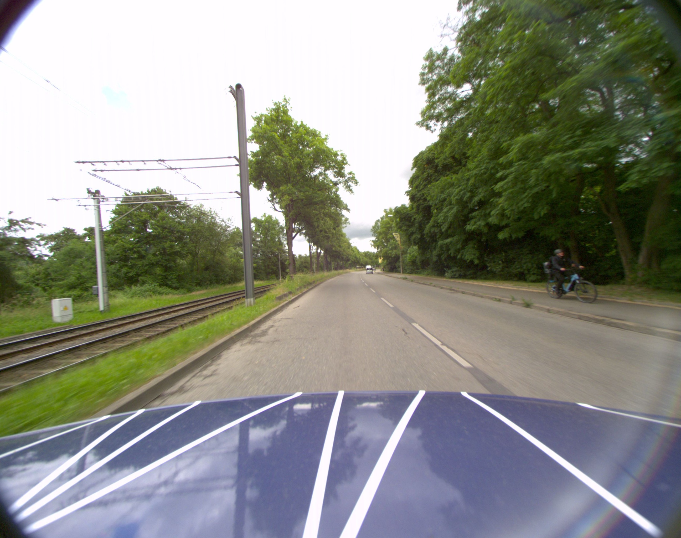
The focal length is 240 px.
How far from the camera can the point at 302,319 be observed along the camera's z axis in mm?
8213

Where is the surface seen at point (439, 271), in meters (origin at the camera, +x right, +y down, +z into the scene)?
(12.68, 0.00, 31.16)

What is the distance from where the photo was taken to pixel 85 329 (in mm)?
10841

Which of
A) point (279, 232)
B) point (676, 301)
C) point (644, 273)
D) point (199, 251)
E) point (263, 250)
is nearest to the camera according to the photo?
point (676, 301)

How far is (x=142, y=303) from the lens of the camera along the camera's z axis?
58.7ft

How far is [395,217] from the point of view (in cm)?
2811

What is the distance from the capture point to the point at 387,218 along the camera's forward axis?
56132 millimetres

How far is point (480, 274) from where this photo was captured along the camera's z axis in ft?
70.2

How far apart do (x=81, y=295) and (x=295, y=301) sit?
17635mm

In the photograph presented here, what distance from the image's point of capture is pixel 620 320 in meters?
6.24

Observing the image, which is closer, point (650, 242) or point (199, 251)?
point (650, 242)

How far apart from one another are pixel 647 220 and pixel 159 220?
1265 inches

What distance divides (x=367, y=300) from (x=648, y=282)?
10.5 m

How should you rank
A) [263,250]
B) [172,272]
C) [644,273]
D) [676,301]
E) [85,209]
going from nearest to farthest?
[676,301] < [644,273] < [85,209] < [172,272] < [263,250]

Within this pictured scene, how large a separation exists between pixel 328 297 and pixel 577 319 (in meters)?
10.6

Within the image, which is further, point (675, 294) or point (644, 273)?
point (644, 273)

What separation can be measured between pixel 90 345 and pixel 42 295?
12673 millimetres

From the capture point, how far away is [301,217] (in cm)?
2292

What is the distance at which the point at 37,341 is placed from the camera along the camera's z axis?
9149 millimetres

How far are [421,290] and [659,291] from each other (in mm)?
10790

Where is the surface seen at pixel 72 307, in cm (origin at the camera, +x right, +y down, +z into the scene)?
(-1409, 187, 1250)

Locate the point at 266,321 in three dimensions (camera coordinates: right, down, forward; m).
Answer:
(-2.47, 1.61, 7.83)

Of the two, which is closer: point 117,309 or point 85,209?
point 85,209
